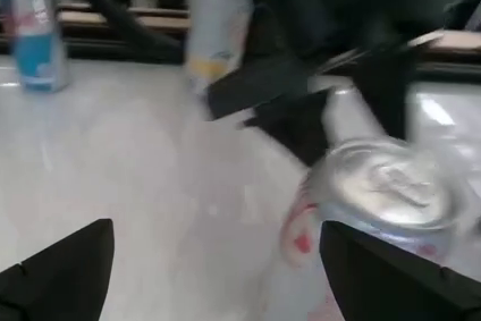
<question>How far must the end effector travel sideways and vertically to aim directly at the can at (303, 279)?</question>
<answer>Right by 0.043 m, down by 0.050 m</answer>
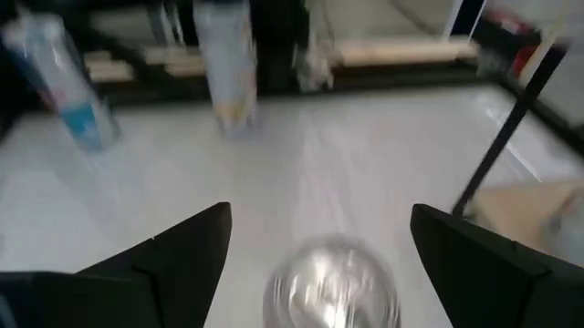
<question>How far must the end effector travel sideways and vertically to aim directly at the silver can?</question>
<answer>Right by 0.019 m, down by 0.129 m</answer>
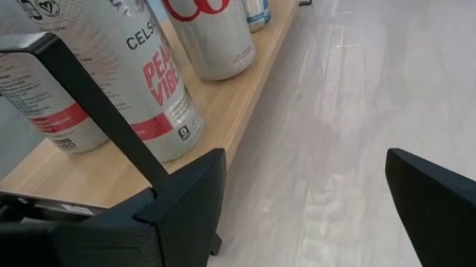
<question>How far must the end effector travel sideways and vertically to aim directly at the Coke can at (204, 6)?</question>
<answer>Left by 0.071 m, up by 0.049 m</answer>
